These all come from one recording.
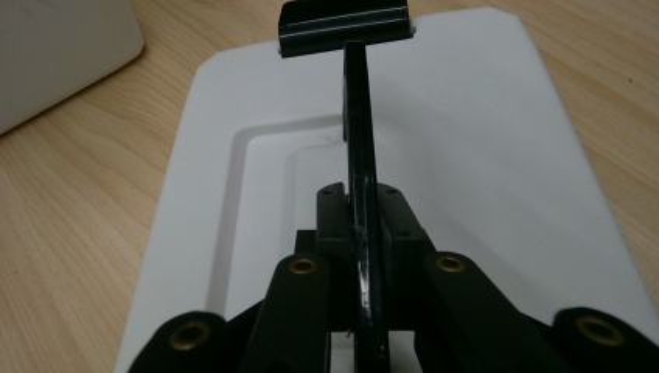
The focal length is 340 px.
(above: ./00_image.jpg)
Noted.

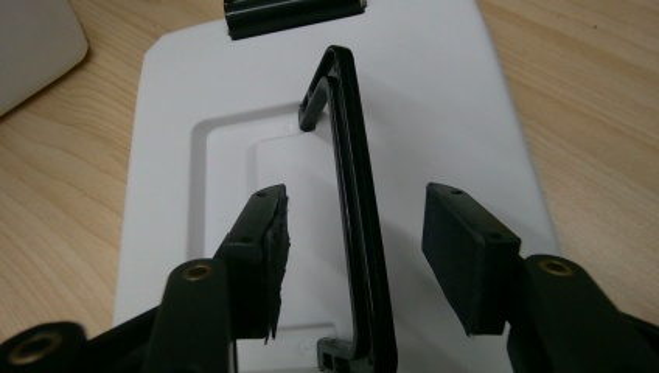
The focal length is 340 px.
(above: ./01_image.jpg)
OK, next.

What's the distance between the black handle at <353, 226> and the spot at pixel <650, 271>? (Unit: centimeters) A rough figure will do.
13 cm
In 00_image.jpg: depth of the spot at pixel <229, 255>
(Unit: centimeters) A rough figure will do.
17 cm
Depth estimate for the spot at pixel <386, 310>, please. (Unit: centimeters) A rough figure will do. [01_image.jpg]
7 cm
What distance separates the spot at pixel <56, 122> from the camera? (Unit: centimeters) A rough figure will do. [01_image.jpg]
21 cm
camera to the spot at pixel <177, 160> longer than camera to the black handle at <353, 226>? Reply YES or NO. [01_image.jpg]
YES
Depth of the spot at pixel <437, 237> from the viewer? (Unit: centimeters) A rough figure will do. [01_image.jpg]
9 cm
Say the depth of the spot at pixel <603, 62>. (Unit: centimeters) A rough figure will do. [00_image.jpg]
18 cm
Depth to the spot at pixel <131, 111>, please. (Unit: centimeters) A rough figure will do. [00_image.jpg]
22 cm
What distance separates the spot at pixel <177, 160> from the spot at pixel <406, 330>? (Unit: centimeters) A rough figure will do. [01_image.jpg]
12 cm
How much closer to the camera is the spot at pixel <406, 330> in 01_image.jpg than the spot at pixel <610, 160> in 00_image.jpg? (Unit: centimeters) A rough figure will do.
6 cm
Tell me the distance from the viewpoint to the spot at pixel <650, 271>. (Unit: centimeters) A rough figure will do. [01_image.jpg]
13 cm
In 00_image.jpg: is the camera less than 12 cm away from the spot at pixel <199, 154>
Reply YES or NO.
NO
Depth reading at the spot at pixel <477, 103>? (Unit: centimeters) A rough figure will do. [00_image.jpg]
18 cm
